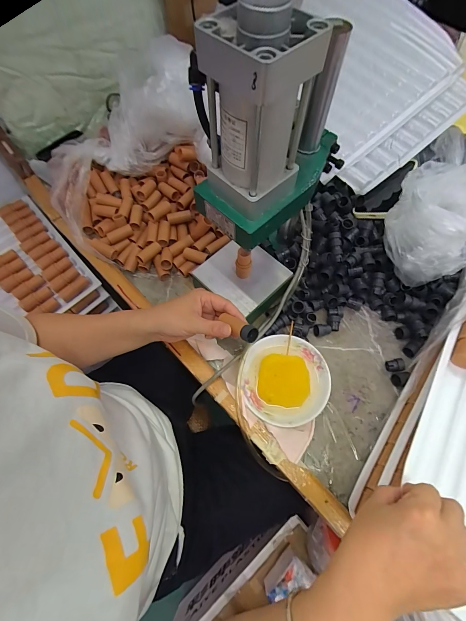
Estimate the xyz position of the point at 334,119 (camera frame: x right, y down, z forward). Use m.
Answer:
(0.202, -0.383, 0.594)

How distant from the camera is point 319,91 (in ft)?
1.018

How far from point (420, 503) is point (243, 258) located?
0.339m

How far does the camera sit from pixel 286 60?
19.4 cm

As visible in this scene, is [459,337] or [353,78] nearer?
[459,337]

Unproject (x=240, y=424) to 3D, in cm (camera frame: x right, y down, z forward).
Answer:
(1.1, 16.2, 42.1)

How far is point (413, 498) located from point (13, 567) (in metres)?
0.285

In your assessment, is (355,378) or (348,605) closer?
(348,605)

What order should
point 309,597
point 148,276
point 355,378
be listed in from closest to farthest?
point 309,597 < point 355,378 < point 148,276

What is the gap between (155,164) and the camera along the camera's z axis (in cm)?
59.3

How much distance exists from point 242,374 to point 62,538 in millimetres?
292

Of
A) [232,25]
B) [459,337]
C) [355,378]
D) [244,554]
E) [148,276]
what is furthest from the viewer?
[244,554]

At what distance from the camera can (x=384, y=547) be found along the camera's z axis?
235 mm

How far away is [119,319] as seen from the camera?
403mm

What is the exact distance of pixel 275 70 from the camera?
0.633 feet

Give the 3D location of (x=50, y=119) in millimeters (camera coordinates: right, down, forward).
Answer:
(-389, -405, 631)

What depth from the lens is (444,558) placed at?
22.5 centimetres

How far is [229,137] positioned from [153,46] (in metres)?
0.409

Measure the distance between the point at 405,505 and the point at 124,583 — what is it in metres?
0.222

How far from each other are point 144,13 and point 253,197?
0.610 meters

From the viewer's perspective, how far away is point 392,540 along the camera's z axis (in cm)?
23.4

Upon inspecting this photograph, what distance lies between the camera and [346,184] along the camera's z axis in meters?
0.544

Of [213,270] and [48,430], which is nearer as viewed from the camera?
[48,430]
